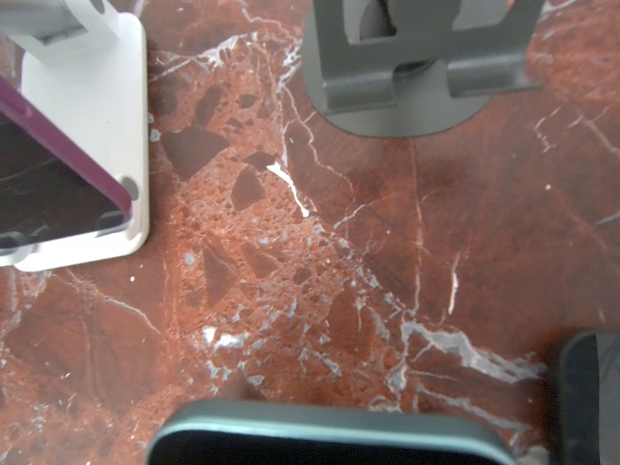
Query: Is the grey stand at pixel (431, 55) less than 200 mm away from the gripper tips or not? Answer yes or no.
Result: Yes
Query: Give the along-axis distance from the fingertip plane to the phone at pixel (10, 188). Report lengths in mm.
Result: 30 mm
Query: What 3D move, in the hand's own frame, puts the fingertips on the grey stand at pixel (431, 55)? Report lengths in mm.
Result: 33 mm right, 99 mm up, 37 mm forward
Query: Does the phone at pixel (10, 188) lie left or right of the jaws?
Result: Left
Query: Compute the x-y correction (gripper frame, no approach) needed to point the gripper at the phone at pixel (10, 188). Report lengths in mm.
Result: 95 mm left, 66 mm up
